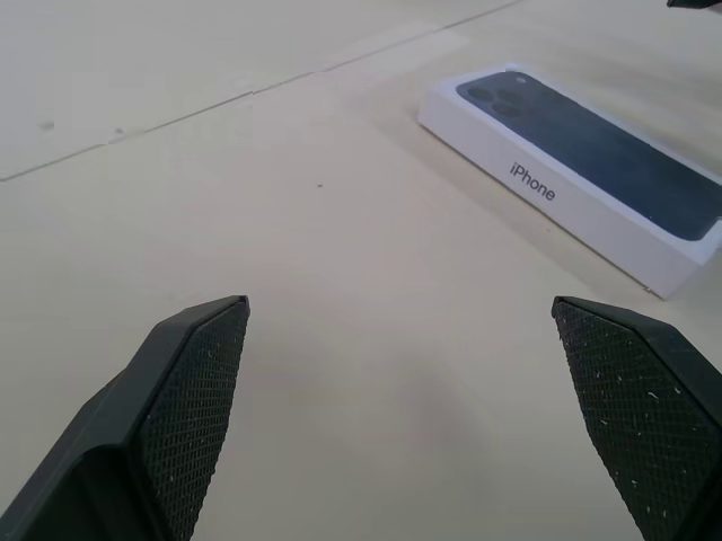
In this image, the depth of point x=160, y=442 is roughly 2.4 in.
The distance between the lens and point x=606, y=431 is 3.2 in.
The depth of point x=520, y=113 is 10.5 in.
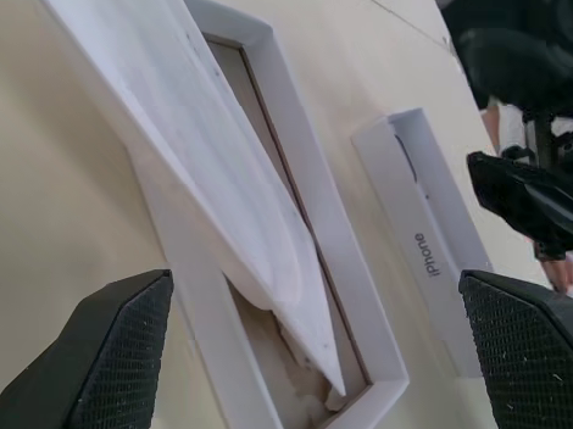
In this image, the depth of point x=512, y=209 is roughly 8.0 in.
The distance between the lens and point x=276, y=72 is 9.4 in.
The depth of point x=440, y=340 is 12.3 in.
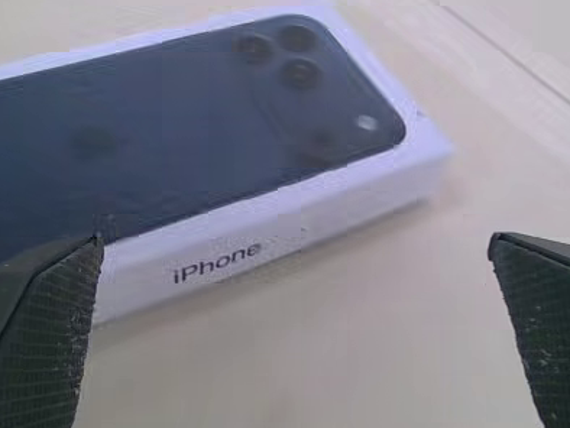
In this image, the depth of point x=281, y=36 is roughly 8.7 in.
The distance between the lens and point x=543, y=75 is 11.0 in.
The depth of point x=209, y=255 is 6.6 in.
